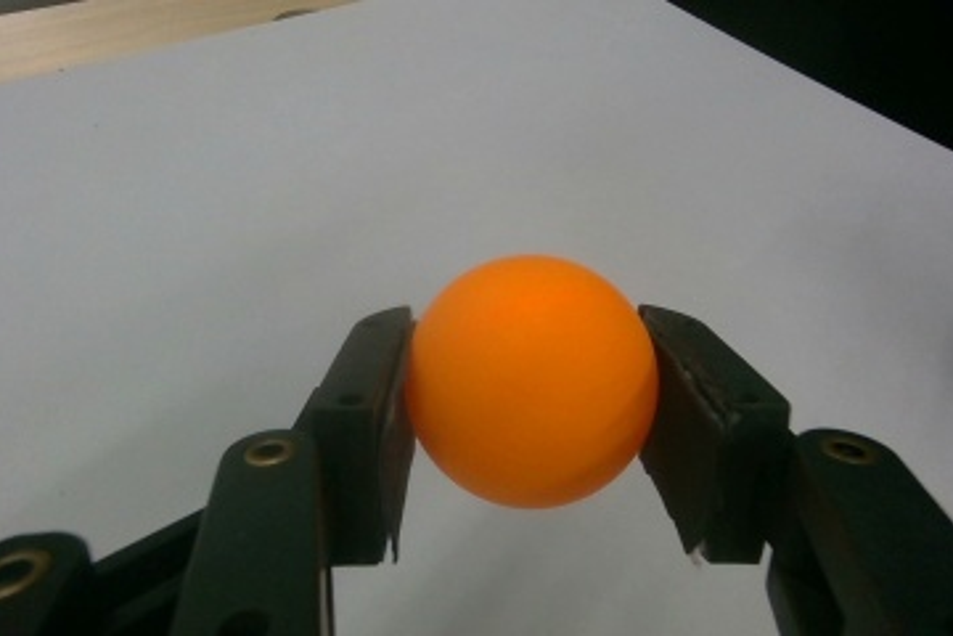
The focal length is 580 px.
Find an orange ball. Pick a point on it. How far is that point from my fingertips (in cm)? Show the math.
Where the fingertips would meet: at (518, 356), depth ≈ 11.4 cm
Orange ball: at (533, 377), depth ≈ 6.8 cm
Ahead = object depth − fingertip depth = 6.8 − 11.4 = -4.6 cm
Right of the fingertips ≈ -0.2 cm
Down from the fingertips ≈ 0.0 cm
Straight-line distance = √(ahead² + right² + down²) = √((-4.6)² + (-0.2)² + 0.0²) = 4.6 cm
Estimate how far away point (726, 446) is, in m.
0.065
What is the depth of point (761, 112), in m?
0.362
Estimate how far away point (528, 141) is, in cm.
29.9
